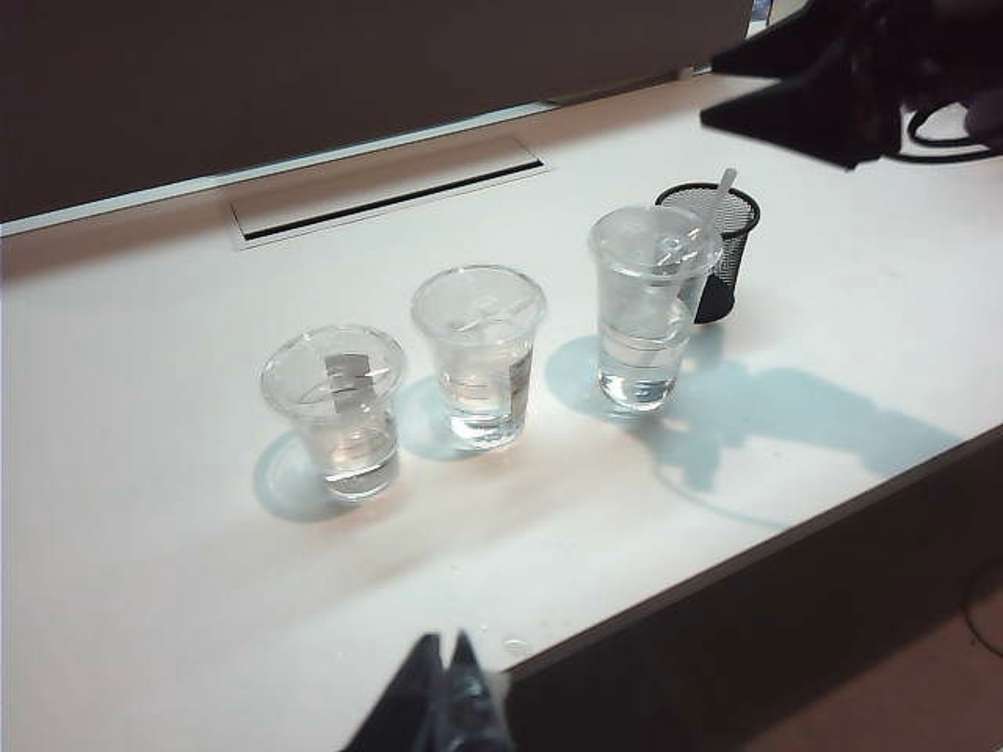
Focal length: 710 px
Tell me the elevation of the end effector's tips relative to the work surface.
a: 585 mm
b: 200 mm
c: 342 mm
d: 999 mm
c
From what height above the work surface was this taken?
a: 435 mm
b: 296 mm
a
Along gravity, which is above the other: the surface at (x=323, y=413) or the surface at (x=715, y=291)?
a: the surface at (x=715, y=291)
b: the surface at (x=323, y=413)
b
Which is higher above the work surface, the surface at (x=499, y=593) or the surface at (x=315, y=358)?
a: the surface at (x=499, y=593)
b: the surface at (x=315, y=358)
b
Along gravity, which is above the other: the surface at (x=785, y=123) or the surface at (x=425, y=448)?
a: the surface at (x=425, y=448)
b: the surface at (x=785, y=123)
b
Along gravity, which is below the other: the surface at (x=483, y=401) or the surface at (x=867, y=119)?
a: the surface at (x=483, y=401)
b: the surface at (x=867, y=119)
a
